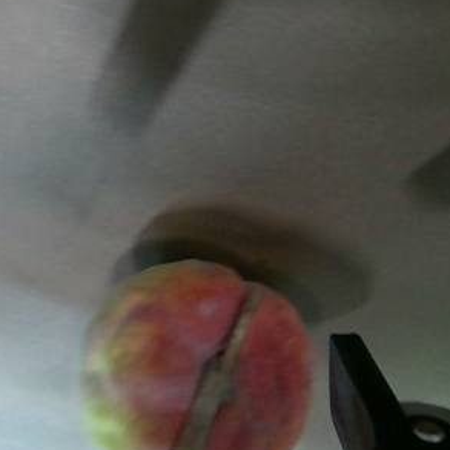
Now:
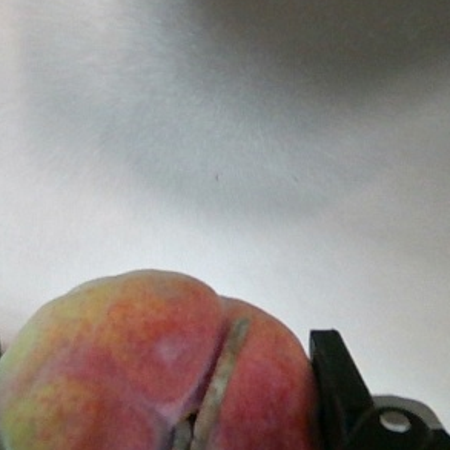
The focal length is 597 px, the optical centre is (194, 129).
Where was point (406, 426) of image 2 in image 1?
on the gripper
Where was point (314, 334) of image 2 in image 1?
on the gripper
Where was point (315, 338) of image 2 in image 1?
on the gripper
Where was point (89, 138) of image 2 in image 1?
out of view
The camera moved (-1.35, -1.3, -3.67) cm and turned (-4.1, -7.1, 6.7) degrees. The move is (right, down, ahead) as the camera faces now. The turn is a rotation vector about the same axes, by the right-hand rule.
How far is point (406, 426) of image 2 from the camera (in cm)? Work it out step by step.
In image 1: it moves with the camera, so can't triangulate
Depth ≈ 10.4 cm
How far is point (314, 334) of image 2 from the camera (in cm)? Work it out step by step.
In image 1: it moves with the camera, so can't triangulate
Depth ≈ 14.6 cm
